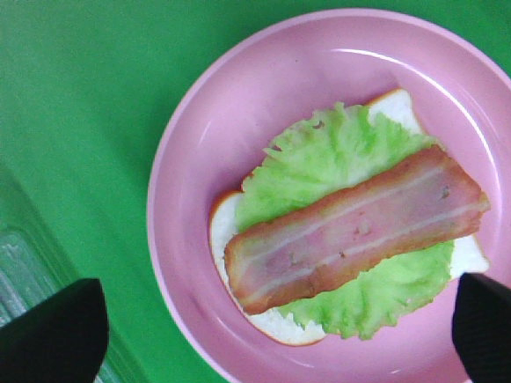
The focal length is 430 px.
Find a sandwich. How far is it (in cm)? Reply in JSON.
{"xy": [343, 235], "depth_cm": 22.2}
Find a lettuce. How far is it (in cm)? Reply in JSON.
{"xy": [332, 150], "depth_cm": 22.2}
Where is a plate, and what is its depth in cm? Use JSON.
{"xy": [310, 62], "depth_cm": 23.0}
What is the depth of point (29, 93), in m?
0.238
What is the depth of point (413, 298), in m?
0.231
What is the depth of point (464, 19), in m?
0.245
